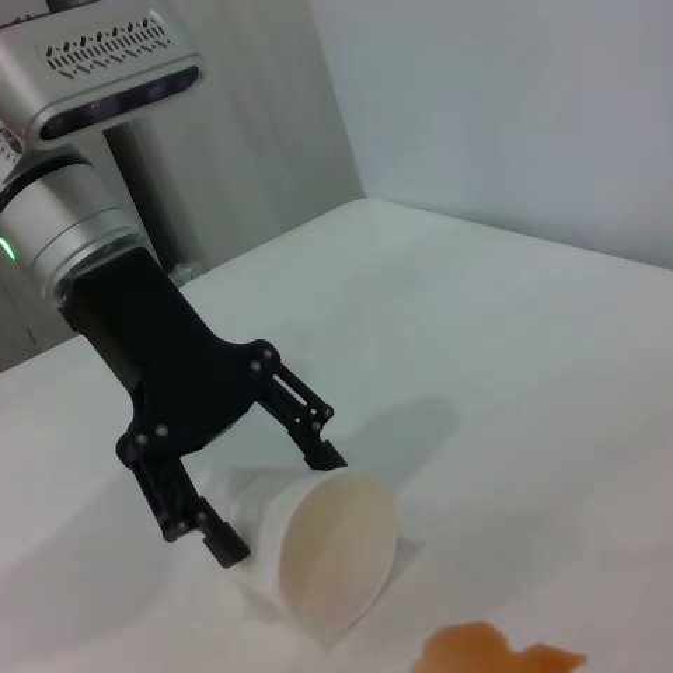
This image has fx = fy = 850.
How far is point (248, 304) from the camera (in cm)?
75.6
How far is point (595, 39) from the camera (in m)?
0.561
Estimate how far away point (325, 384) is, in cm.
59.5
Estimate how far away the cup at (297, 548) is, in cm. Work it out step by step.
True size ≈ 6.9 cm
Edge pixels: (297, 471), (297, 630)
Size in the image = 630 − 471 = 159 px
Distance from the camera = focal length × true size ÷ size in the image = 850 × 6.9 ÷ 159 = 36.9 cm
